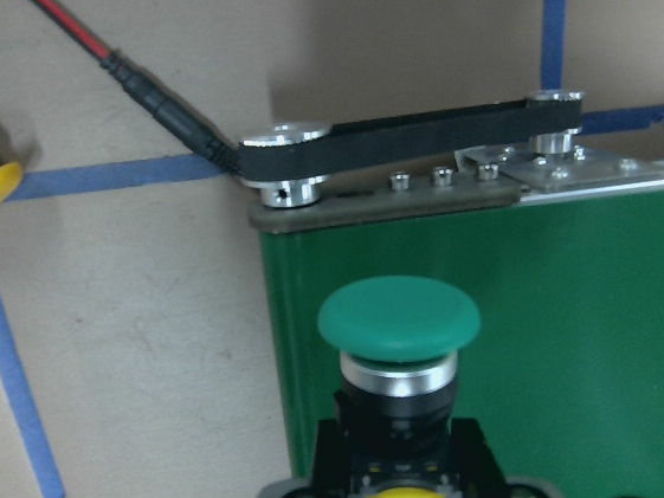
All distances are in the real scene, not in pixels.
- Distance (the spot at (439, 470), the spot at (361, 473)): 1.8 cm
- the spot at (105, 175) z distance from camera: 21.6 cm
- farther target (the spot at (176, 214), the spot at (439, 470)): the spot at (176, 214)
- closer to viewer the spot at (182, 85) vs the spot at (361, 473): the spot at (361, 473)
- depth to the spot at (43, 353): 23.6 cm
